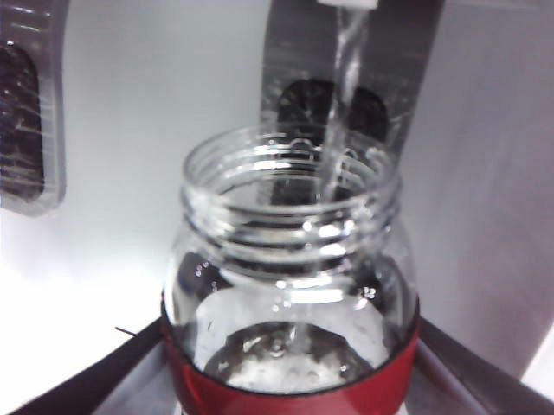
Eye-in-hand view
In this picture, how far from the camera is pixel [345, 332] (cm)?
7.9 centimeters
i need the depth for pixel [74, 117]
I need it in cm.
14.8 centimeters
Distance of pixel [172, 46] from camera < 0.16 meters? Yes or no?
Yes
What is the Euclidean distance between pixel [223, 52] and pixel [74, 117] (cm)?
6.8 centimeters
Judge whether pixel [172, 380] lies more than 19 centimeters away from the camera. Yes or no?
No
